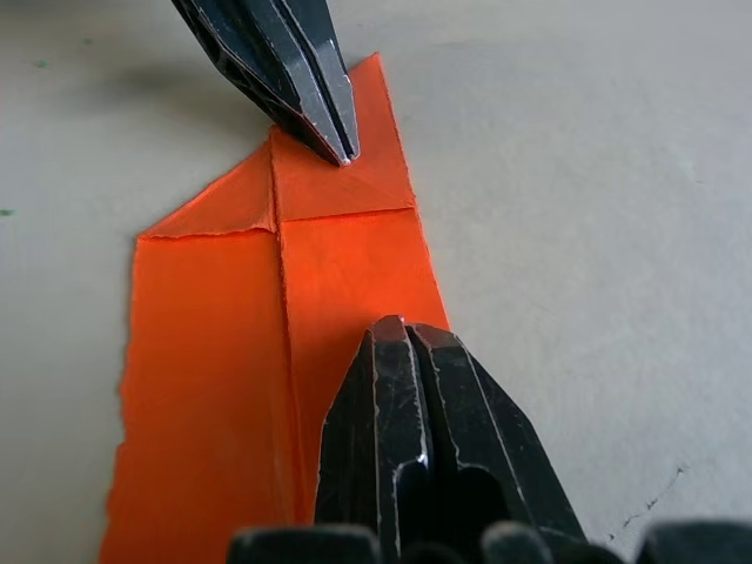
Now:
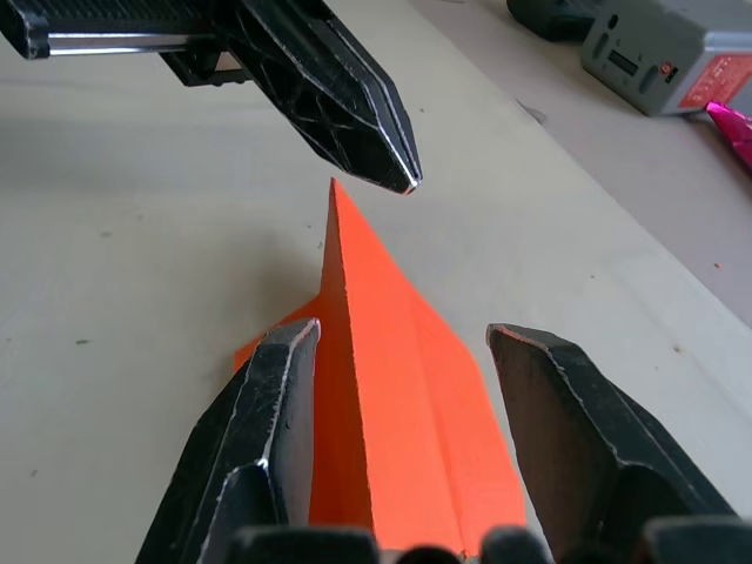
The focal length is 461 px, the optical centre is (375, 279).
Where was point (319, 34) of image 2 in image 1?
moved
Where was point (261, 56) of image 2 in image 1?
moved
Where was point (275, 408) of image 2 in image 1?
on the gripper
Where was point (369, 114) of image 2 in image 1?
moved
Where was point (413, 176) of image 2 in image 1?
moved
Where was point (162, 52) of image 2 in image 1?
out of view
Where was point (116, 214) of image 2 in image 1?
[52, 38]
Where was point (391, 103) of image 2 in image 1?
moved
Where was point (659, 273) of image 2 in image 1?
out of view
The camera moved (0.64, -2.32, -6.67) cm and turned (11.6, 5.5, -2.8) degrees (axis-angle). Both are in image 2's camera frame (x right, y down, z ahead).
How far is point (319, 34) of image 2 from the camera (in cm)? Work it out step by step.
In image 1: it moved, so can't triangulate
Depth ≈ 12.1 cm
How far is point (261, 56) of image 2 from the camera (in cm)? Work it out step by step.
In image 1: it moved, so can't triangulate
Depth ≈ 12.5 cm
